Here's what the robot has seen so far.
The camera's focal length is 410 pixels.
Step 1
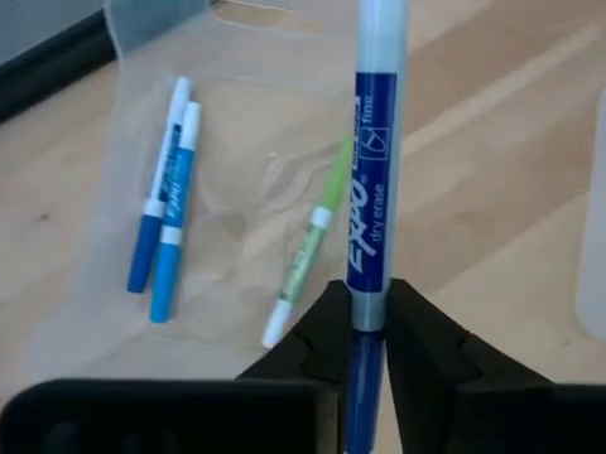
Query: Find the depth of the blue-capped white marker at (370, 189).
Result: ~84mm
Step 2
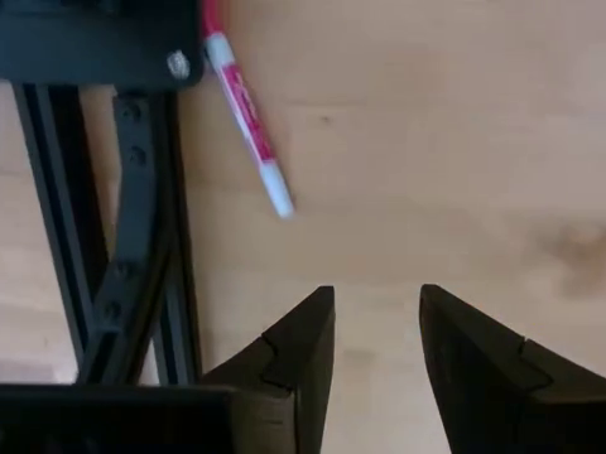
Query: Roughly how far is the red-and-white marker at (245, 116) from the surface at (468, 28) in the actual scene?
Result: ~113mm
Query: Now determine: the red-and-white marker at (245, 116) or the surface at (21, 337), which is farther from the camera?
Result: the surface at (21, 337)
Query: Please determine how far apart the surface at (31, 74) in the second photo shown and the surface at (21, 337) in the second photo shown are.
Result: ~202mm
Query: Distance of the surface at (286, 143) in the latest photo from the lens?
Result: ~222mm
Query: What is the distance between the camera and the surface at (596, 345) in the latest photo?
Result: ~229mm
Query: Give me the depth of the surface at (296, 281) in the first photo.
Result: ~250mm
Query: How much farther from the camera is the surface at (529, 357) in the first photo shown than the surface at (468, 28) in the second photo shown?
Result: 62mm
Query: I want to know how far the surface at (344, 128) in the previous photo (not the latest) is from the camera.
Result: ~264mm
